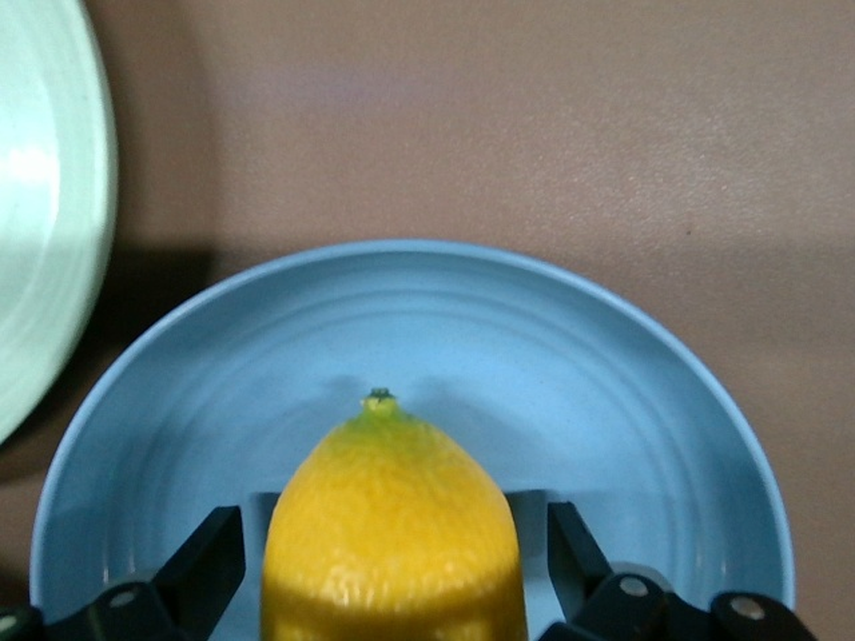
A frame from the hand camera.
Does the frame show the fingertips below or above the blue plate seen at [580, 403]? Below.
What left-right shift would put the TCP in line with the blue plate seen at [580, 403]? Right: 0.052 meters.
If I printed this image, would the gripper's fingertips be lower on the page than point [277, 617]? No.
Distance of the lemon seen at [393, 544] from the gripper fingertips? 0.068 meters.
